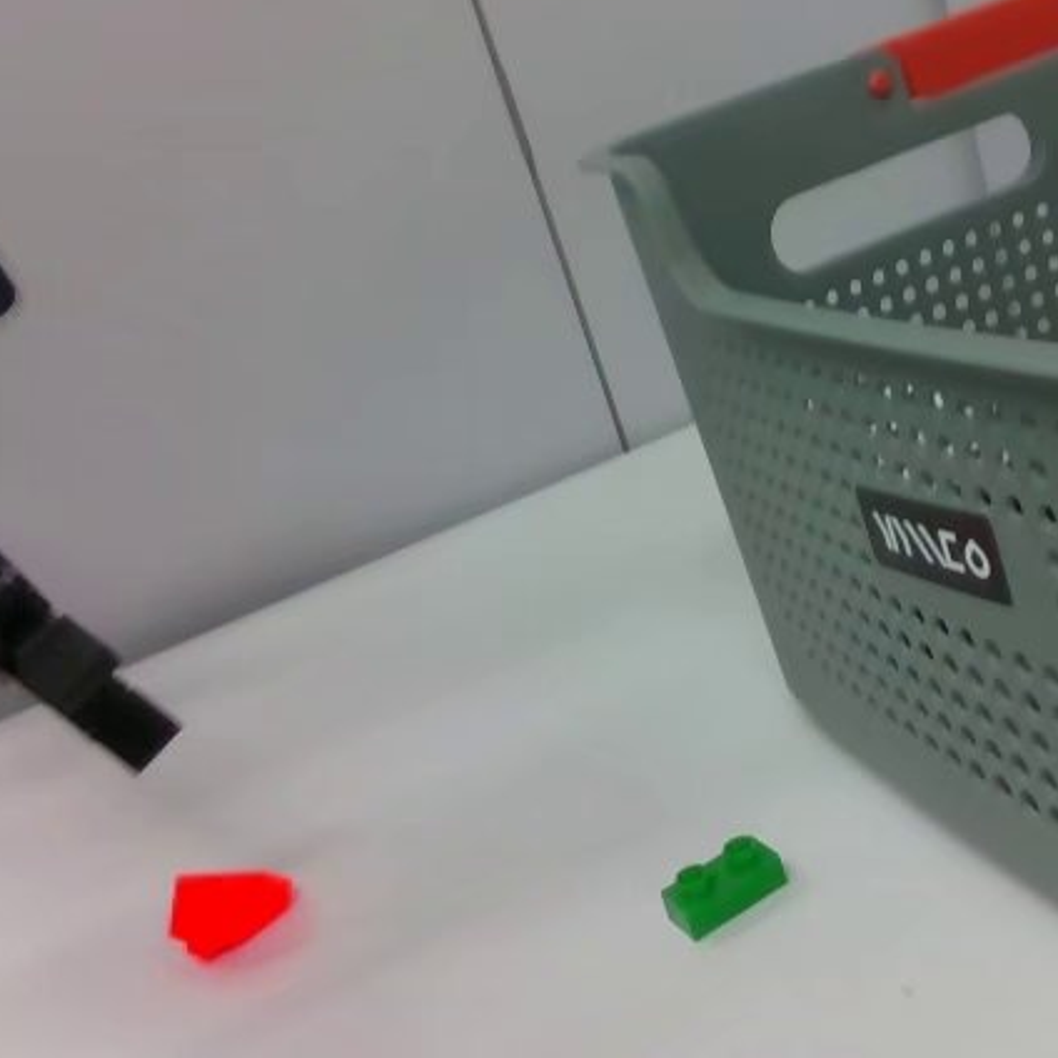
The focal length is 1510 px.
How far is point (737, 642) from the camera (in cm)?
57.1
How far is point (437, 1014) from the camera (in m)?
0.414
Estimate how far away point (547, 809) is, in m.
0.497
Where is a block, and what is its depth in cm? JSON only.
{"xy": [709, 894], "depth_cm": 41.4}
